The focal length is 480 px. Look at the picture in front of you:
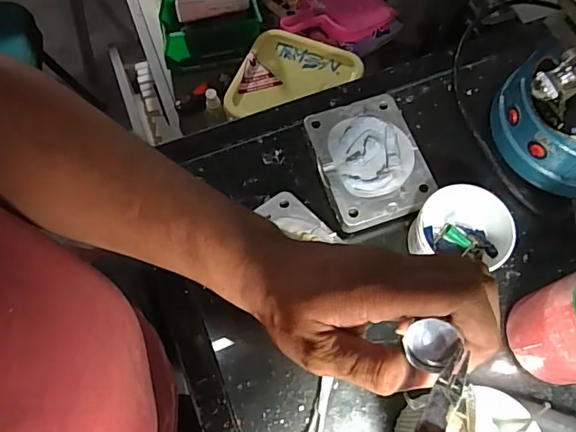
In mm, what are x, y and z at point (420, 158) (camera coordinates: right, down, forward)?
(145, -63, 524)

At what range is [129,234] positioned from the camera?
0.963 ft

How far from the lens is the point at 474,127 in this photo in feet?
1.868

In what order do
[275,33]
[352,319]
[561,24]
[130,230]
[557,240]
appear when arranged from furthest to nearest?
1. [275,33]
2. [557,240]
3. [561,24]
4. [130,230]
5. [352,319]

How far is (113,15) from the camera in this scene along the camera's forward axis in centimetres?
167.5

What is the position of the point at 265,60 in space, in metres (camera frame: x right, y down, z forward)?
(-0.033, -0.234, 0.719)

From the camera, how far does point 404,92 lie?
59.3 centimetres

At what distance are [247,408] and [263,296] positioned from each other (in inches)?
9.79

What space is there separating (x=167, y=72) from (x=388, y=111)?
0.419 metres

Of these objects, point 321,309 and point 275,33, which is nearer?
point 321,309

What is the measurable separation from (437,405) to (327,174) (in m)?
0.341

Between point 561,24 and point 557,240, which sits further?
point 557,240

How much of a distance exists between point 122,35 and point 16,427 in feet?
5.783

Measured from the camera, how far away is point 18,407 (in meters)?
0.208

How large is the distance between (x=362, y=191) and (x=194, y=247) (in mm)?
272

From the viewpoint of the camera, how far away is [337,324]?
0.767ft

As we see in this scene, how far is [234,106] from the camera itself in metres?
0.694

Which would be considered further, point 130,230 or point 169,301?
point 169,301

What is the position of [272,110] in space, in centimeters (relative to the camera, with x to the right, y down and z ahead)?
(-1.9, -13.0, 59.0)

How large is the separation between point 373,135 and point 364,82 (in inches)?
4.06

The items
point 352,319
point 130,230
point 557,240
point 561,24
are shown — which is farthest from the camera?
point 557,240

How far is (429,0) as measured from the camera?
81.0 cm

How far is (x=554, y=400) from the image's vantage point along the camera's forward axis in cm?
47.0
